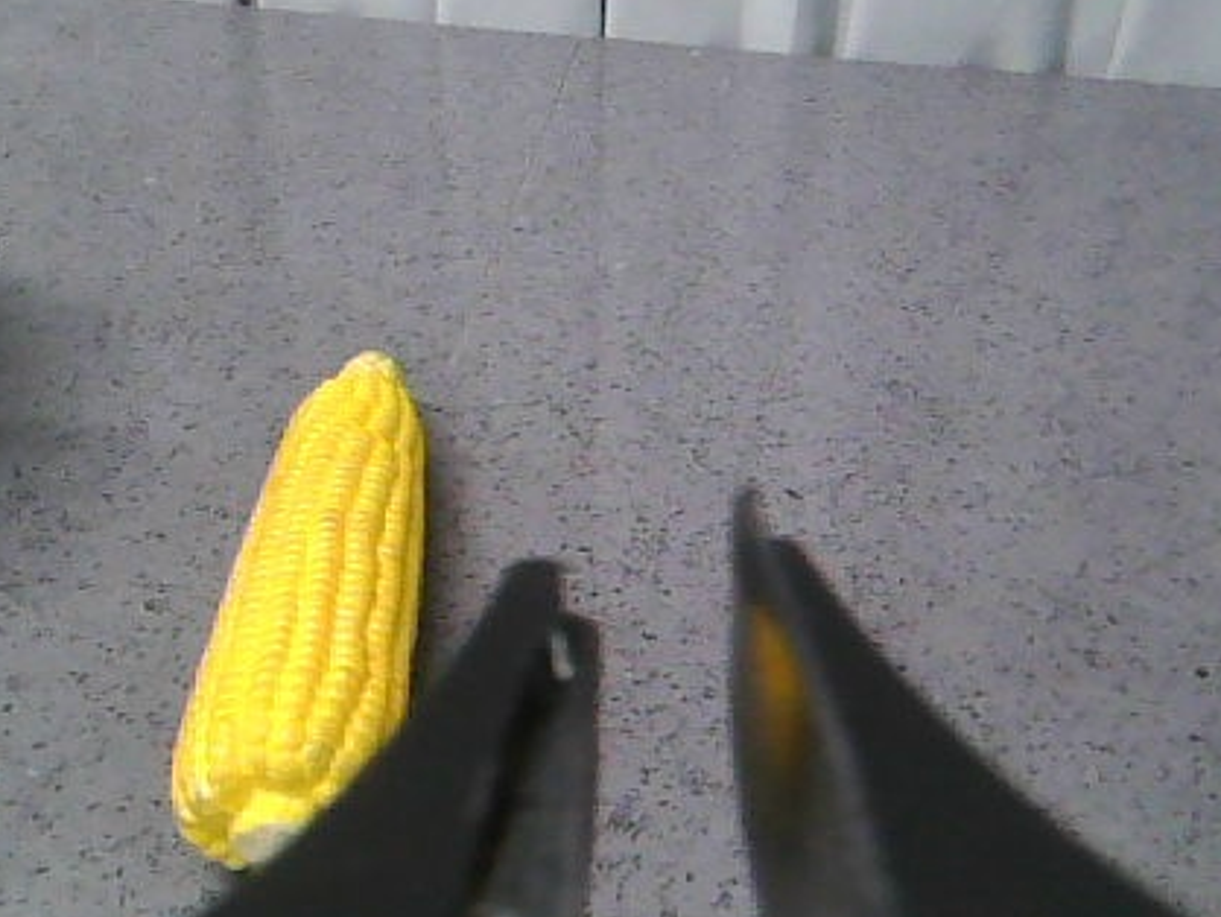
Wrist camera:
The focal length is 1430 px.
If you swept your gaze across the photo from one side edge to the other, which edge, right or left, should you start from to reach the corn as early as possible?
Answer:
Left.
From which side should air be blown at the corn to move it away from the photo's middle, right or left?
Answer:
Right.
